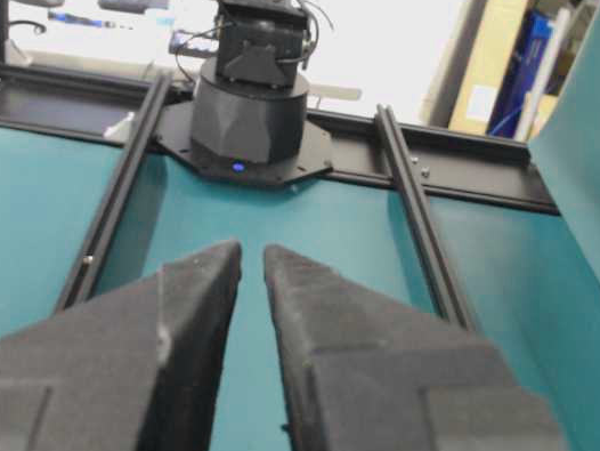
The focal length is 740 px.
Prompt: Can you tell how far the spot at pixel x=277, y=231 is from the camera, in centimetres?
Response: 73.6 centimetres

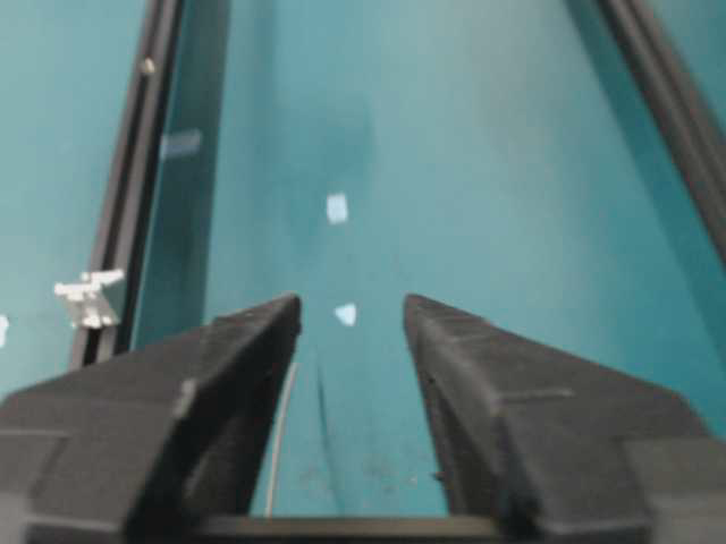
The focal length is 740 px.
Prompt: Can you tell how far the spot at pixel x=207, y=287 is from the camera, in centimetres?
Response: 38.5 centimetres

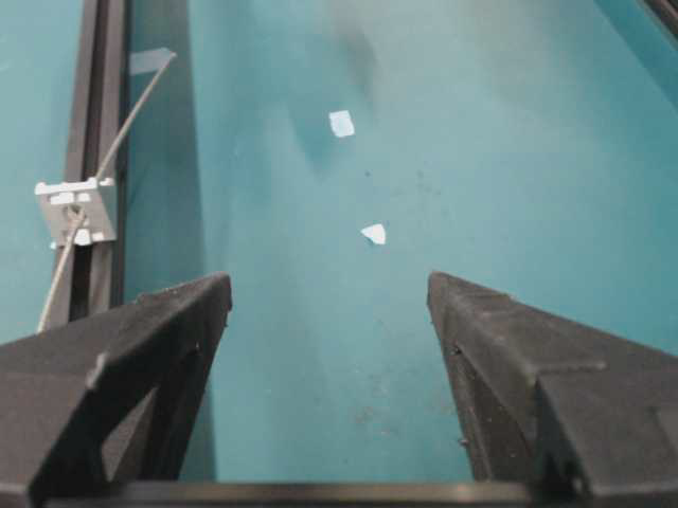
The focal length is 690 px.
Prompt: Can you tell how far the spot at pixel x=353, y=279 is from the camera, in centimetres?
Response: 28.0 centimetres

